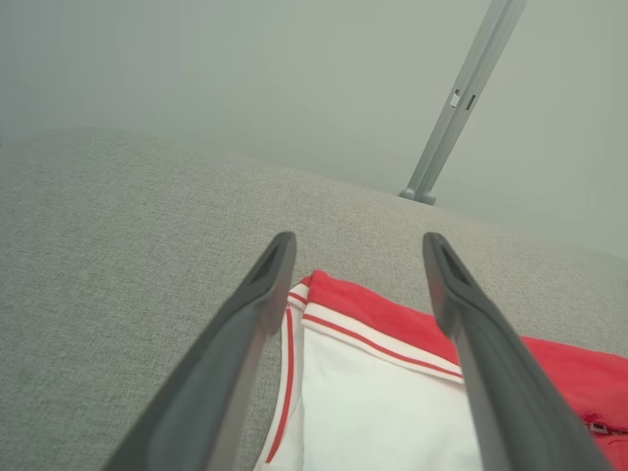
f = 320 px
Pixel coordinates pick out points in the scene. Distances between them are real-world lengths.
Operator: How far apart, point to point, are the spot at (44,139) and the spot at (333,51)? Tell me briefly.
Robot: Straight line: 0.478m.
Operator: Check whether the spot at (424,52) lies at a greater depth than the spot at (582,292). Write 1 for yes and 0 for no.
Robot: 1
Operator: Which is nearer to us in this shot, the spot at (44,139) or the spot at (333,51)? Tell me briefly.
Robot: It looks like the spot at (44,139) is nearer.
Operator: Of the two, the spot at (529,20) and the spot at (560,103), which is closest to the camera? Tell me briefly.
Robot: The spot at (529,20), I think.
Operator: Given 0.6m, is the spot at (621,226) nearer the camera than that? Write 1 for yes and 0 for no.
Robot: 0
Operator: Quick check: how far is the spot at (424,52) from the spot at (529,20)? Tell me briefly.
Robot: roughly 0.208m
